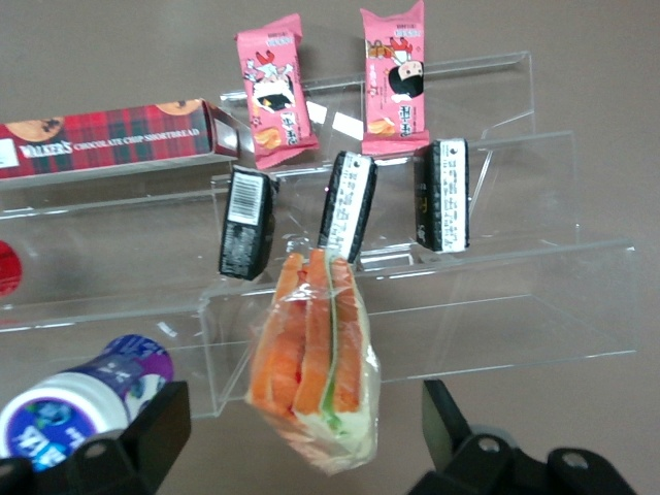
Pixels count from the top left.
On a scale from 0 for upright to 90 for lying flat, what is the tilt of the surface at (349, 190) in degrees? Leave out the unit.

84

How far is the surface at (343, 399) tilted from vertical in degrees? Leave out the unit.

50

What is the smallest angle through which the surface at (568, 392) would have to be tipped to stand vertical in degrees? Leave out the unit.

90

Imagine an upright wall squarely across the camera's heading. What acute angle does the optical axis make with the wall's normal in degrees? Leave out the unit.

84

